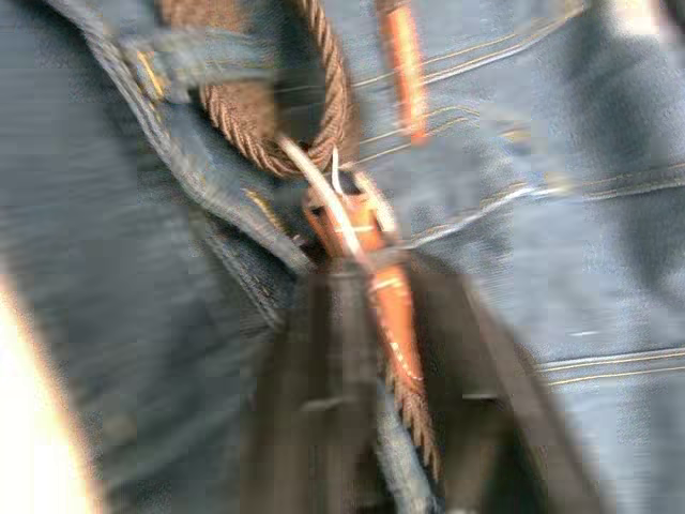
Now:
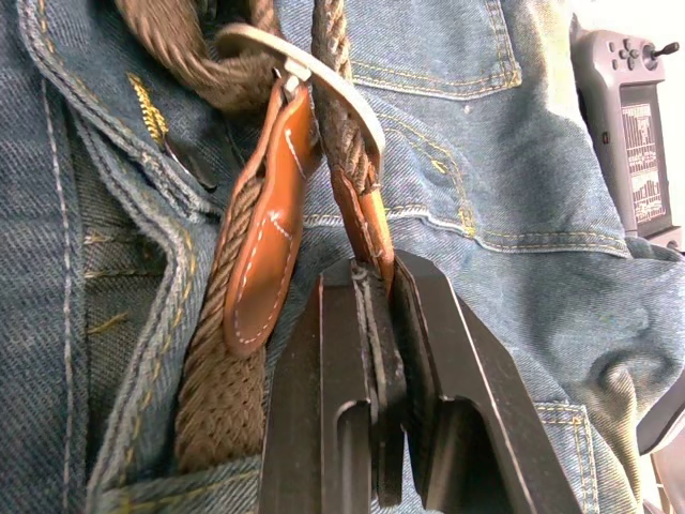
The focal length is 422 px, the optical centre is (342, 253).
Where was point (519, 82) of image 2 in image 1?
[578, 10]
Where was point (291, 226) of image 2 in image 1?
moved
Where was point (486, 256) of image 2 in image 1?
[579, 209]
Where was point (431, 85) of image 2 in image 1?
[481, 52]
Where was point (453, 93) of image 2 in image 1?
[506, 49]
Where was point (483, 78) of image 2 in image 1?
[535, 19]
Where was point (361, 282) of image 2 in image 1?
moved
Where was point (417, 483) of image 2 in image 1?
on the gripper
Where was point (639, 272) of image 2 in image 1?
out of view
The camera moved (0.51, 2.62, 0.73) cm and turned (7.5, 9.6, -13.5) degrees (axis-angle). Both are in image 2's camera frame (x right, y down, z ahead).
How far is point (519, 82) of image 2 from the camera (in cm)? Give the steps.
Same point in image 1: (578, 10)
Lens distortion: small
Corrected for the turn = (578, 10) rotated by (-7.5, -9.6, 13.5) degrees = (520, 139)
Disparity in y = 139 - 82 = 57 px
Pixels from centre = 139 - 253 = -114 px
Depth = (focal length * move down - pixels from centre * move ahead) / disparity = (422 * 2.62 - (-114) * 0.73) / 57 = (1105.64 - (-83.22)) / 57 = 1188.86 / 57 = 20.9 cm
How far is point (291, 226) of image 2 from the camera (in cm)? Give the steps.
Same point in image 1: it moved, so can't triangulate
Depth by eye ≈ 8.9 cm
